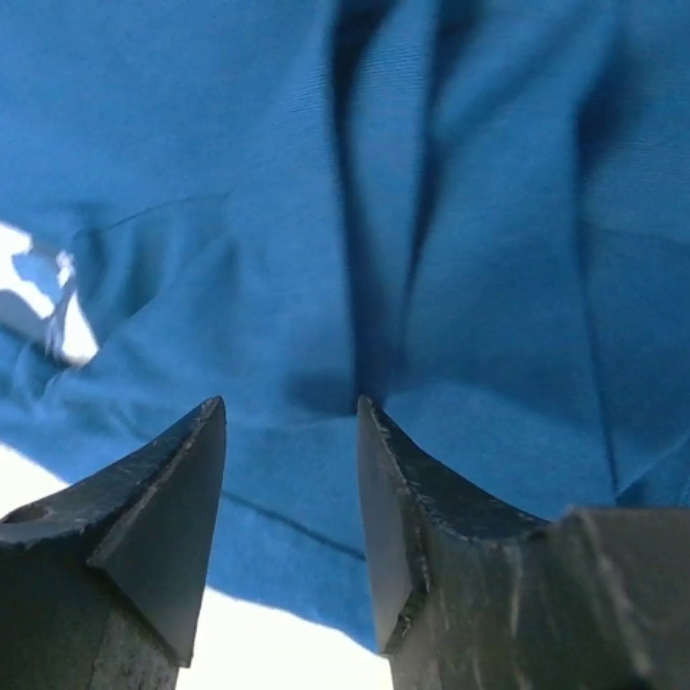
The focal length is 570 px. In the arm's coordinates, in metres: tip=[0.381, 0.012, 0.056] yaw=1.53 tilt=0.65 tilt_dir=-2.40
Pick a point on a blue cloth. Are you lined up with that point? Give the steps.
Blue cloth: at (472, 214)
Where the gripper would land, going straight down: (333, 371)
Error right in the picture ≈ 0.036 m
Error up in the picture ≈ 0.050 m
Picture right, in the arm's axes = (cos(yaw), sin(yaw)) = (cos(1.53), sin(1.53)) = (0.041, 0.999)
Picture up, in the arm's axes = (-sin(yaw), cos(yaw)) = (-0.999, 0.041)
Move = error right * picture right + error up * picture up = 0.036 * (0.041, 0.999) + 0.050 * (-0.999, 0.041) = (-0.048, 0.038) m
New position = tip + move = (0.381, 0.012) + (-0.048, 0.038) = (0.333, 0.050) m
Distance to move = sqrt((-0.048)^2 + 0.038^2) = 0.061 m
Lined up (within 0.02 m)? 0.061 >= 0.02, so no
